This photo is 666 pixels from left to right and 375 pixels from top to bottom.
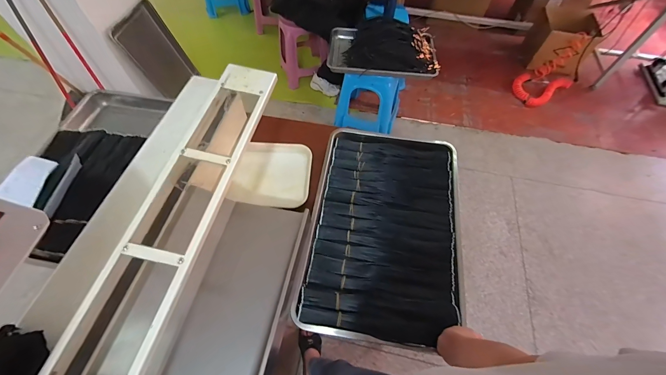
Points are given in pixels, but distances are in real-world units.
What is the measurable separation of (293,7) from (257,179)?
140.4cm

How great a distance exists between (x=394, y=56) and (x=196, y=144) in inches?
46.61

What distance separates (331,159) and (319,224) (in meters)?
0.212

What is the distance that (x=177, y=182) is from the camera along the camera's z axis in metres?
0.594

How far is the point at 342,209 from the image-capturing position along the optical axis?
79.3cm

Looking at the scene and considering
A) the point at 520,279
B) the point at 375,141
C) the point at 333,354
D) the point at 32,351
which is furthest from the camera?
the point at 520,279

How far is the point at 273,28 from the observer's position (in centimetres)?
252.6

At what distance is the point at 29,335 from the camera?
1.415 ft

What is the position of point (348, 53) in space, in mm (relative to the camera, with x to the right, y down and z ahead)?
(86, -729, 1556)

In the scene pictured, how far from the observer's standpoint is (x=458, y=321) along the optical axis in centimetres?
63.4

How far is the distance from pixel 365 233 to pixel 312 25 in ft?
5.384

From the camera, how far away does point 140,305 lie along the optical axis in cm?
56.6

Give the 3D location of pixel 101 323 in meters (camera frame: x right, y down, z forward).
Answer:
(-0.408, 0.239, 0.501)

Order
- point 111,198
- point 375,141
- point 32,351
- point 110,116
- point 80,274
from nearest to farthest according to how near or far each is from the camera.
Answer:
point 32,351
point 80,274
point 111,198
point 375,141
point 110,116

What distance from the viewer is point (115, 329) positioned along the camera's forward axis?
525 mm

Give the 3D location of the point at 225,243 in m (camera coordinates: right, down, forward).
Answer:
(-0.268, 0.139, 0.707)

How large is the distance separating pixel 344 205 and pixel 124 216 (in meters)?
0.505

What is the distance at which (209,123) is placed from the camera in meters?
0.703

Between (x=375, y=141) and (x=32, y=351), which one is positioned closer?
(x=32, y=351)

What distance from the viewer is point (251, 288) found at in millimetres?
738

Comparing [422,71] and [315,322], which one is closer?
[315,322]

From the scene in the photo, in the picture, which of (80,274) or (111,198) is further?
(111,198)

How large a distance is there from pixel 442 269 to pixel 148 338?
2.044 feet
